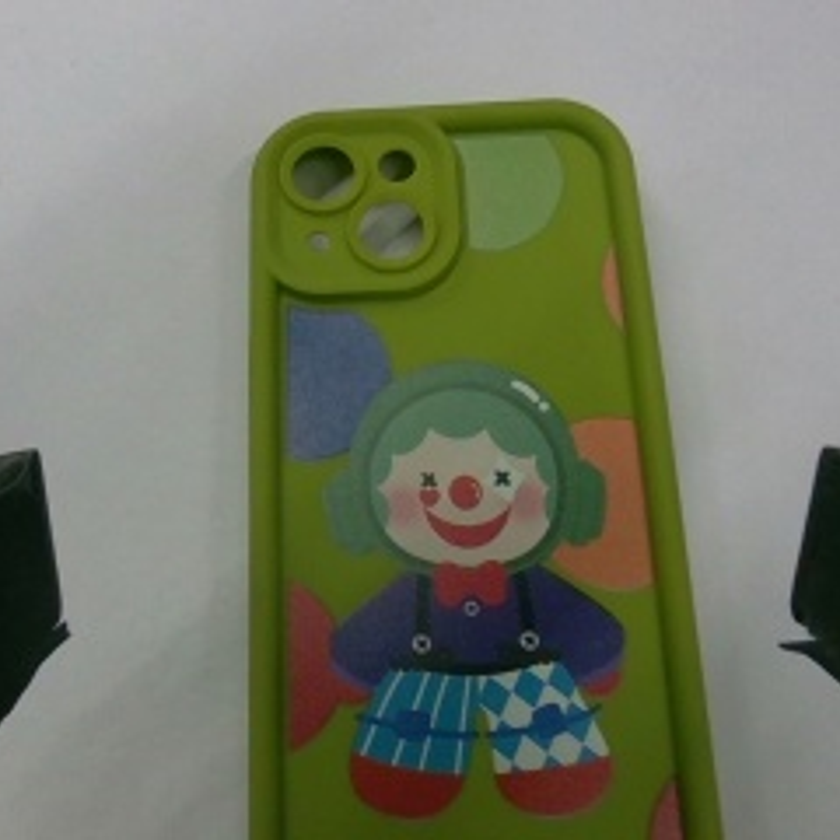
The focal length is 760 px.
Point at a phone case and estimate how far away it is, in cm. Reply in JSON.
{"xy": [481, 684], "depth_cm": 13.0}
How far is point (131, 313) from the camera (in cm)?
16.0
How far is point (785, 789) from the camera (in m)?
0.132
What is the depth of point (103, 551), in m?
0.147
